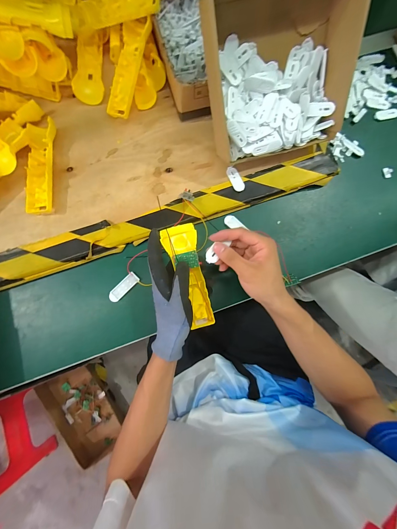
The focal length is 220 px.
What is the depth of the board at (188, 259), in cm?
33.0
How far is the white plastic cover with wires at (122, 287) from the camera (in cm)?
38.4
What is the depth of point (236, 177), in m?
0.404
